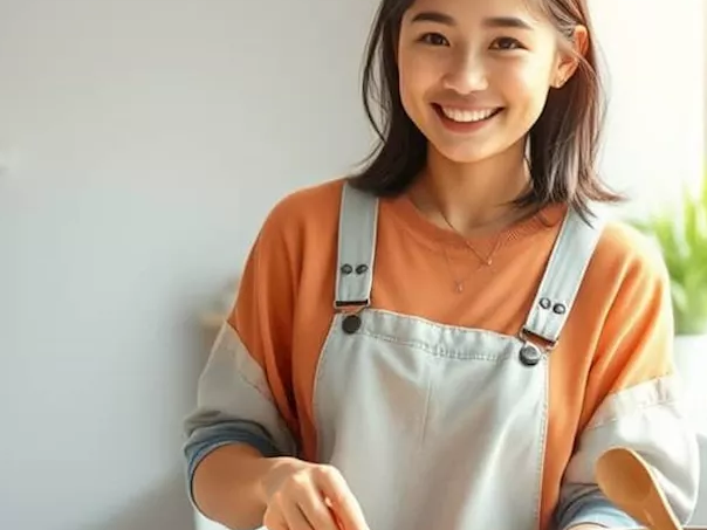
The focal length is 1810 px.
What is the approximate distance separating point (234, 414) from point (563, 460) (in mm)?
305

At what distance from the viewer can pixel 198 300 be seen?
3.80 metres

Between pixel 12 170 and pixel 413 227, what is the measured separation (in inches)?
88.1

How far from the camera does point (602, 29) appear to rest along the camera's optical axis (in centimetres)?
365

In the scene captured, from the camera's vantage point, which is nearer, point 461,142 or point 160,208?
point 461,142

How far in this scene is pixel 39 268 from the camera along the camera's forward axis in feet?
12.5

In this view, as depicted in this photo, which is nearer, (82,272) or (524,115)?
(524,115)

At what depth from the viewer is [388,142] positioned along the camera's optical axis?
1.75 metres

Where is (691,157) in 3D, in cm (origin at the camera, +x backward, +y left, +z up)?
(-368, -68, 22)

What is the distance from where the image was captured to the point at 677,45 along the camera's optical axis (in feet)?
12.0

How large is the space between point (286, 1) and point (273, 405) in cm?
221

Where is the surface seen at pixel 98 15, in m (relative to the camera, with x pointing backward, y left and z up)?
(-3.78, 0.53, 0.52)

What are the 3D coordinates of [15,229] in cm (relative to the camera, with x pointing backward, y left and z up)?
(-379, 71, 7)

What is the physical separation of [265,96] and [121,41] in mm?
323

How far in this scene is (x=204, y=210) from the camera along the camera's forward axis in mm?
3808

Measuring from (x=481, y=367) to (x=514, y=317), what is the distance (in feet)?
0.19

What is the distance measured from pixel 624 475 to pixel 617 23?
239 cm

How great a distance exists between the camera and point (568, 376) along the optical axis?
1.62m

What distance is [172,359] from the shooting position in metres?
3.81

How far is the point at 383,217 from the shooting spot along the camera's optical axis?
1709 millimetres

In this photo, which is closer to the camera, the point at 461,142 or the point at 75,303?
the point at 461,142
